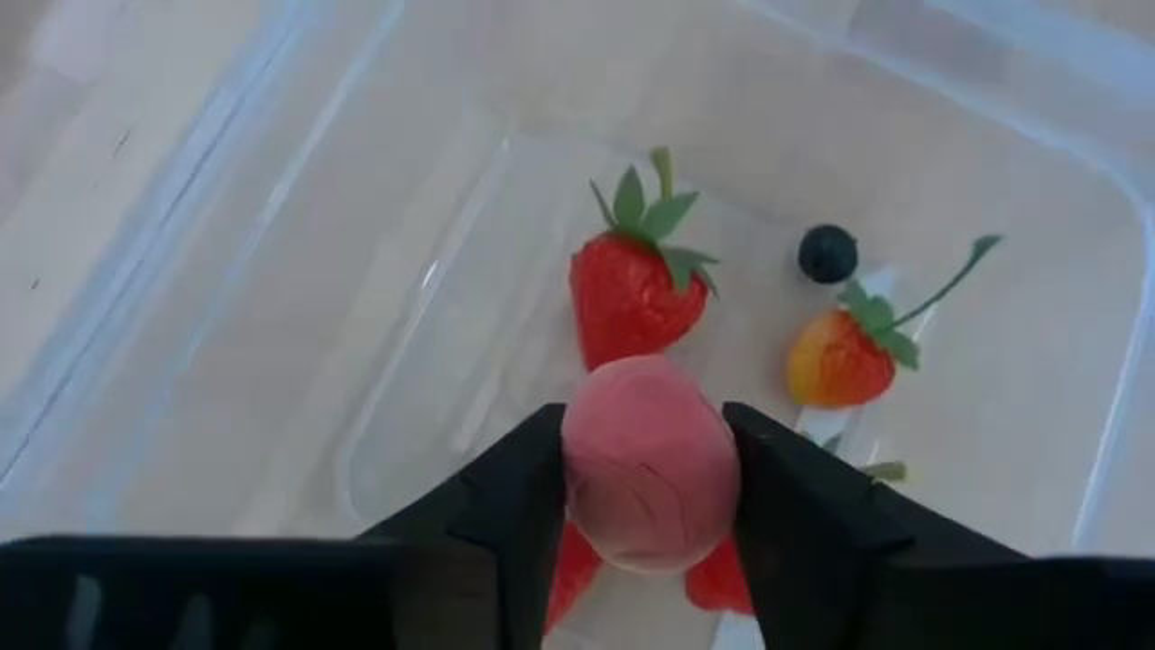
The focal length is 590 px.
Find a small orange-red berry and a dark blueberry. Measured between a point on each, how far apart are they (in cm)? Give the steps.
Small orange-red berry: at (836, 360), depth ≈ 14.6 cm
Dark blueberry: at (829, 253), depth ≈ 15.7 cm
Difference across the image ≈ 2.8 cm
Depth difference = 15.7 − 14.6 = 1.1 cm
Distance = √(difference across the image² + depth difference²) = √(2.8² + 1.1²) = 3.0 cm
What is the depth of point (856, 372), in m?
0.145
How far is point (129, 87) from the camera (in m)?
0.169
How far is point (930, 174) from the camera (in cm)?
18.3
